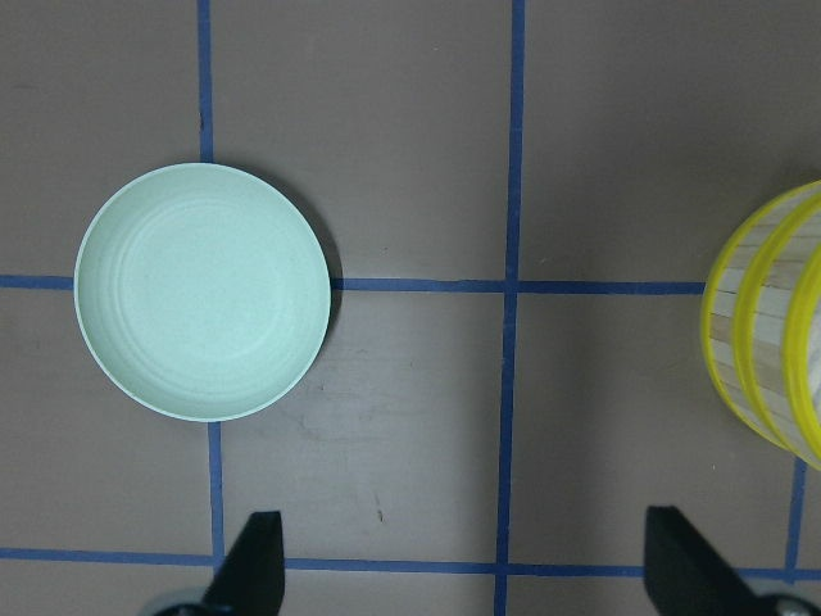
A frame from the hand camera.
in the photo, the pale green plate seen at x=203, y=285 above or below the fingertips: above
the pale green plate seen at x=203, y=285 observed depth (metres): 0.477
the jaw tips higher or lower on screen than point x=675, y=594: higher
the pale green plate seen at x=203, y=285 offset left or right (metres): 0.182 left
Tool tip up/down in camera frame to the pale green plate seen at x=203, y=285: up
